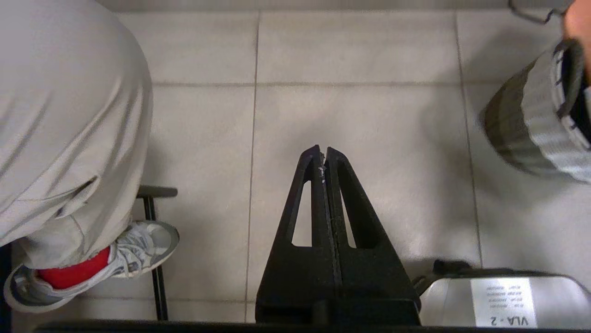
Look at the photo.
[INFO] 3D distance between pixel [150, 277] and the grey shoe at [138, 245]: 9.1 inches
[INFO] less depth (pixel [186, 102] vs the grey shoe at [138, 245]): The grey shoe at [138, 245]
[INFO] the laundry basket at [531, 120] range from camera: 22.8 inches
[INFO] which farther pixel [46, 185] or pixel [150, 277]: Pixel [150, 277]
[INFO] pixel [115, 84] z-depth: 9.3 inches
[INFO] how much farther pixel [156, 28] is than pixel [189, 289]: 5.6 inches
